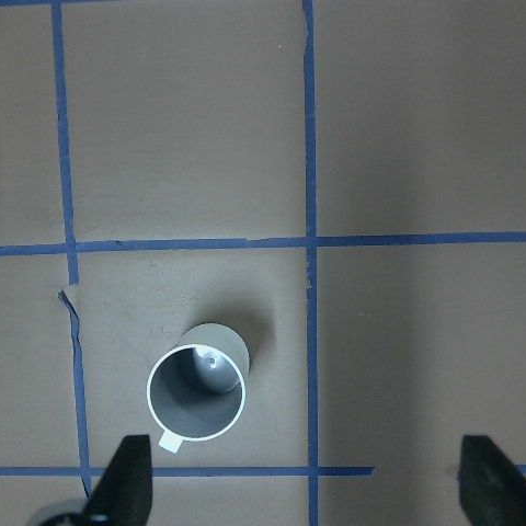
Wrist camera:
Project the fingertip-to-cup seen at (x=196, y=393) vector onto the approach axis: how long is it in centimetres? Around 33.8 cm to go.
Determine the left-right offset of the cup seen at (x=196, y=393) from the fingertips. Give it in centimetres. Estimate: 7.9 cm to the left.
